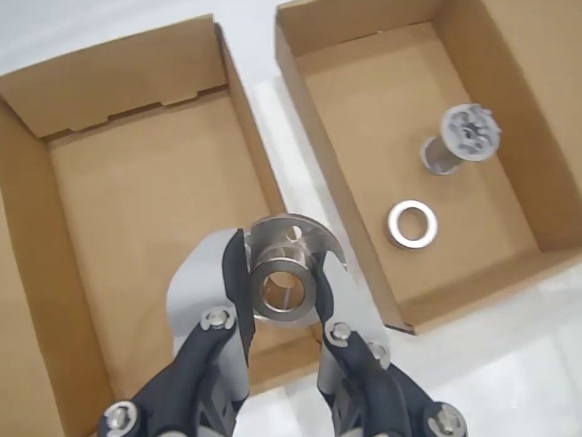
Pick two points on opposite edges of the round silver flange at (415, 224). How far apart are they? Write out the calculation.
True size ≈ 5.3 cm
Endpoints: (387, 224), (437, 224)
Size in the image = 437 − 387 = 50 px
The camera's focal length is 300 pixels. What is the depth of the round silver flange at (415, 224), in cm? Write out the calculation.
Distance from the camera = focal length × true size ÷ size in the image = 300 × 5.3 ÷ 50 = 31.8 cm
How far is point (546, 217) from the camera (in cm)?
29.9
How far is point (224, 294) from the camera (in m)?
0.105
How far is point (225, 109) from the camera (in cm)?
31.8
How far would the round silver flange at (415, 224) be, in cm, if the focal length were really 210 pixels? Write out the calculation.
Distance from the camera = focal length × true size ÷ size in the image = 210 × 5.3 ÷ 50 = 22.3 cm
